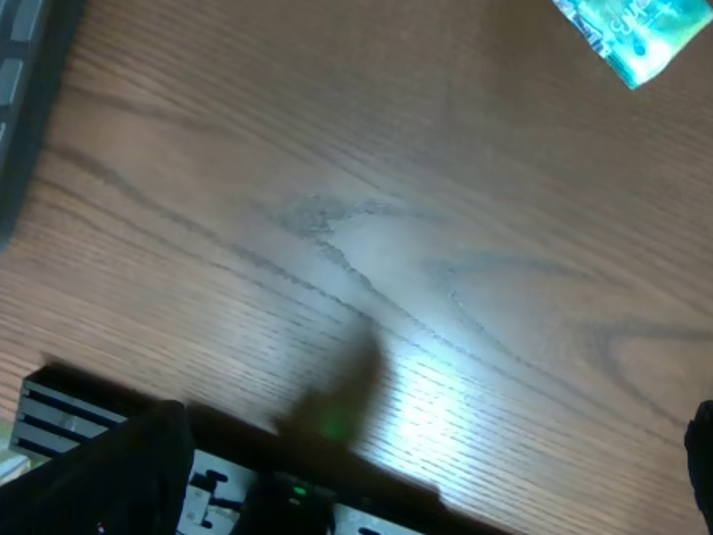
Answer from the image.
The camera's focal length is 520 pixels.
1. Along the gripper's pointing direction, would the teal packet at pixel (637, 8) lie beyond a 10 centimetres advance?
yes
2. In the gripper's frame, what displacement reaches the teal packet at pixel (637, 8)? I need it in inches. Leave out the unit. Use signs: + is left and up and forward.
[-4.2, 2.7, 8.9]
